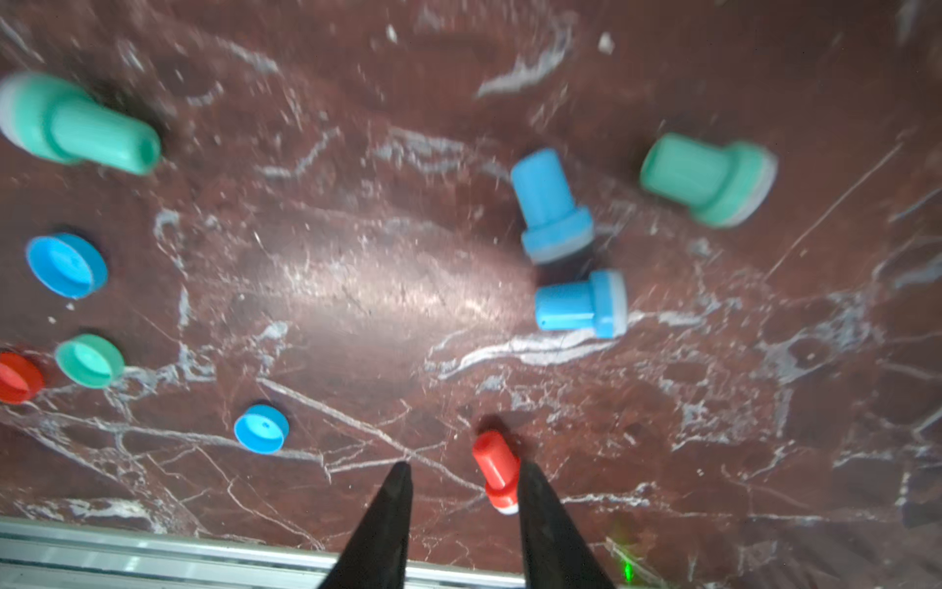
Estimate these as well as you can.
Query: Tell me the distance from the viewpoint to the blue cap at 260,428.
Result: 18.5 cm
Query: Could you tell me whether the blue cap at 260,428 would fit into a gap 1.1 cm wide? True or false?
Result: False
